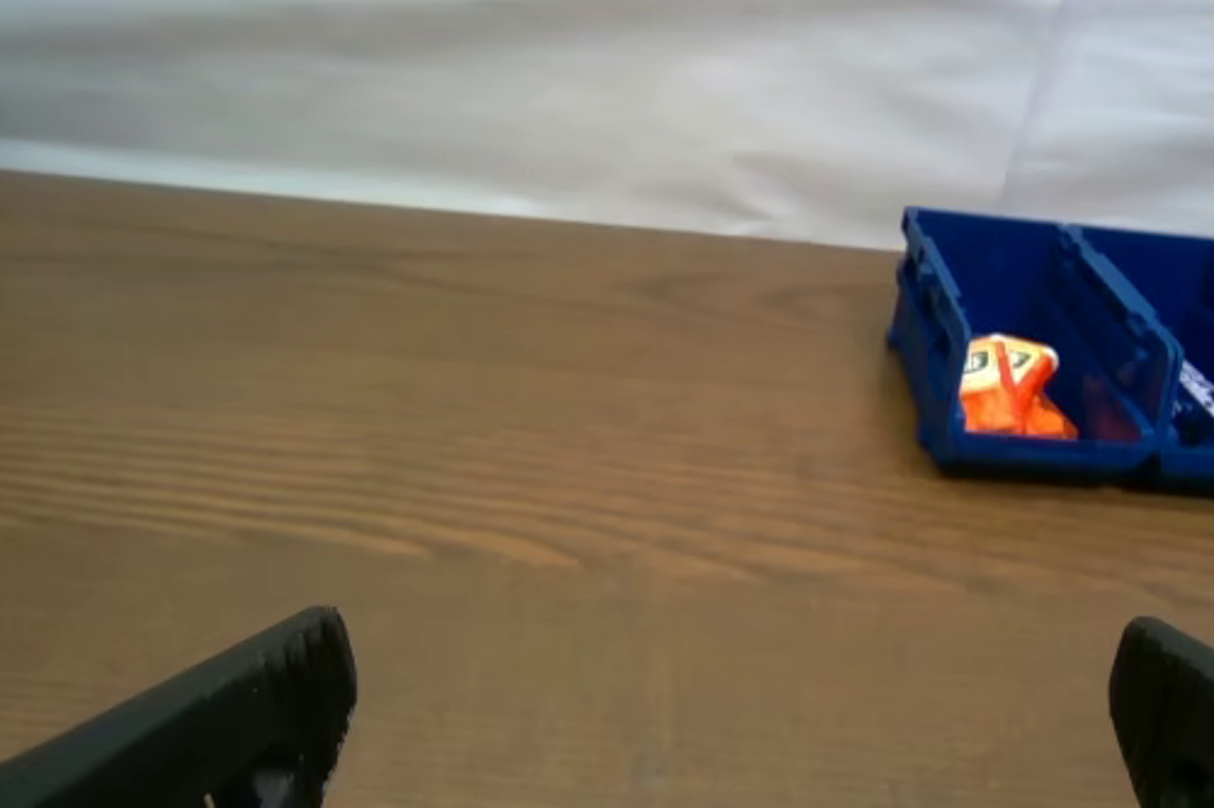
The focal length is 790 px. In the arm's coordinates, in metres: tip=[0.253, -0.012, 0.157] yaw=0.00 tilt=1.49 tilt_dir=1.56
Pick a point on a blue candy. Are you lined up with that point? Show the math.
Blue candy: at (1210, 401)
Spot straight below the gripper: below the image
Gap right in the image ≈ 0.254 m
Gap up in the image ≈ 0.295 m
Image right, in the arm's axes = (cos(yaw), sin(yaw)) = (cos(0.00), sin(0.00)) = (1.000, 0.000)
Image up, in the arm's axes = (-sin(yaw), cos(yaw)) = (0.000, 1.000)
Move = gap right × image right + gap up × image up = 0.254 × (1.000, 0.000) + 0.295 × (0.000, 1.000) = (0.254, 0.295) m
Goal = tip + move = (0.253, -0.012) + (0.254, 0.295) = (0.507, 0.283) m
Distance to move = √(0.254² + 0.295²) = 0.389 m
Lined up (within 0.02 m)? 0.389 ≥ 0.02, so no
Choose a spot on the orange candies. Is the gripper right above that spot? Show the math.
Orange candies: at (1008, 391)
Spot straight below the gripper: below the image
Gap right in the image ≈ 0.139 m
Gap up in the image ≈ 0.270 m
Image right, in the arm's axes = (cos(yaw), sin(yaw)) = (cos(0.00), sin(0.00)) = (1.000, 0.000)
Image up, in the arm's axes = (-sin(yaw), cos(yaw)) = (0.000, 1.000)
Move = gap right × image right + gap up × image up = 0.139 × (1.000, 0.000) + 0.270 × (0.000, 1.000) = (0.139, 0.270) m
Goal = tip + move = (0.253, -0.012) + (0.139, 0.270) = (0.392, 0.258) m
Distance to move = √(0.139² + 0.270²) = 0.304 m
Lined up (within 0.02 m)? 0.304 ≥ 0.02, so no
